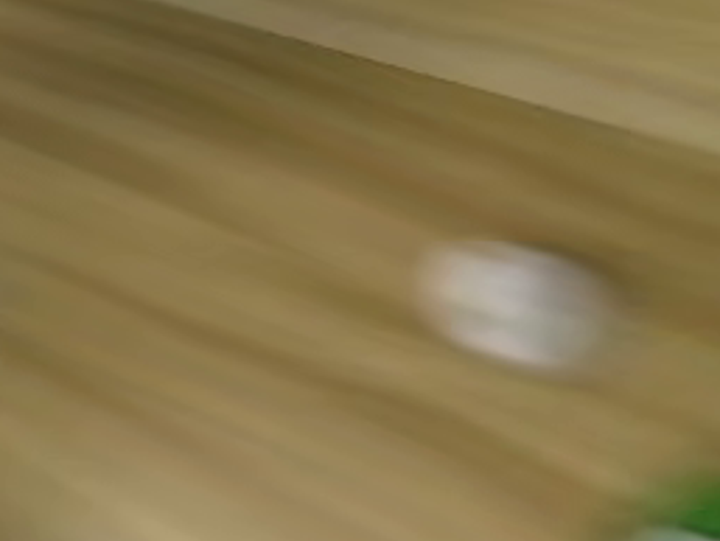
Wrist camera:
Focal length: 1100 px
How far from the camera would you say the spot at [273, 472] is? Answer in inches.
The camera is 11 in from the spot at [273, 472].
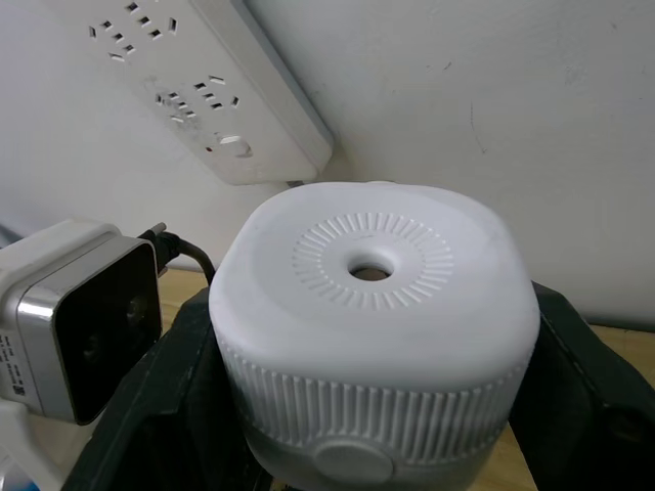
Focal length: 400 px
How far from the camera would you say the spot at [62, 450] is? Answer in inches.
The camera is 4 in from the spot at [62, 450].
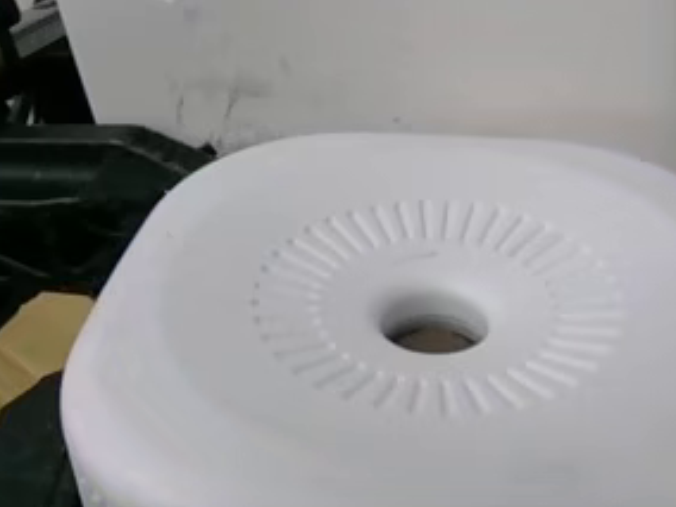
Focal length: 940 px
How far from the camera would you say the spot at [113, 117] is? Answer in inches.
The camera is 5 in from the spot at [113, 117].
